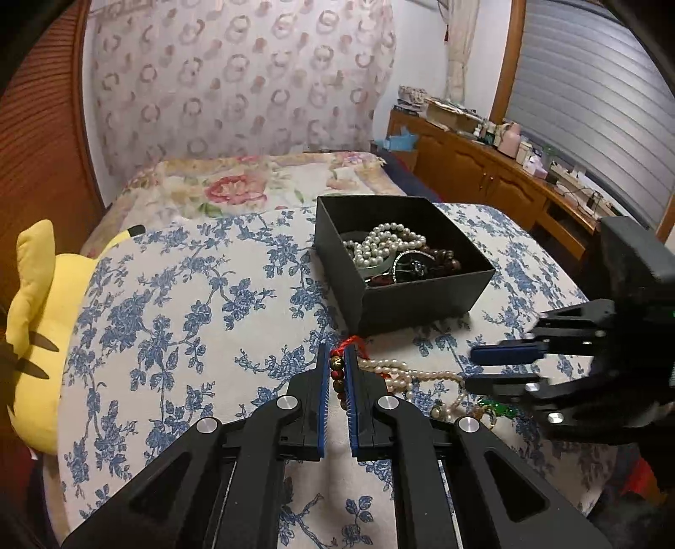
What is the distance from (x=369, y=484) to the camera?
0.12 m

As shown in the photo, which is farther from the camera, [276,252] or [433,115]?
[433,115]

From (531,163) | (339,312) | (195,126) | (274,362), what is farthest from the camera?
(195,126)

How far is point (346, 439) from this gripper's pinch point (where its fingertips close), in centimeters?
6.4

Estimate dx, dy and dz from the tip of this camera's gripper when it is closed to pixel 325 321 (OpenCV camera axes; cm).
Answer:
(-0.9, -0.7, 7.8)

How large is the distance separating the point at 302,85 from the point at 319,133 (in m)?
0.44

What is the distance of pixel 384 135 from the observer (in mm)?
2027

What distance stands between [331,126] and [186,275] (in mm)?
2039

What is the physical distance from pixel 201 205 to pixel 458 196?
1.49 m

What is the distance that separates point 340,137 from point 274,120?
571mm

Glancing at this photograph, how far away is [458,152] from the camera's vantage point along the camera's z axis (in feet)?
4.57

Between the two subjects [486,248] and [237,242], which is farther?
[486,248]

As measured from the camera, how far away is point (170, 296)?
204 millimetres

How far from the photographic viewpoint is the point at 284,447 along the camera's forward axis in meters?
0.07

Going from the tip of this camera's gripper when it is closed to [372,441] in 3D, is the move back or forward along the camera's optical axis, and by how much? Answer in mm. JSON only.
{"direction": "back", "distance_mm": 64}

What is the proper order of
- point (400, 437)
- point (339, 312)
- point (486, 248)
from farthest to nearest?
point (486, 248)
point (339, 312)
point (400, 437)

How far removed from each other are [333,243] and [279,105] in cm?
192.4

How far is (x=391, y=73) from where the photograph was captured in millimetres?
1573

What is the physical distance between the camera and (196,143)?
1.50 m

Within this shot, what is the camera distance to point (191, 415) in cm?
13.8

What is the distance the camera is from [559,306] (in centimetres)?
26.3

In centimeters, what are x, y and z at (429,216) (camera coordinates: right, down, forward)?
(10.3, -7.9, 27.2)

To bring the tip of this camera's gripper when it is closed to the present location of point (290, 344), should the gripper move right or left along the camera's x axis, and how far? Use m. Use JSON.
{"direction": "left", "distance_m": 0.035}

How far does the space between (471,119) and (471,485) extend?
1988 mm

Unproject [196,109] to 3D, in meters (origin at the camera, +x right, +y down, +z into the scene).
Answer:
(-0.992, -1.258, 1.310)

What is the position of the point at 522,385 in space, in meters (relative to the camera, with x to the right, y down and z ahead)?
(0.117, 0.062, 0.125)

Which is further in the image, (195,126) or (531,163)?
(195,126)
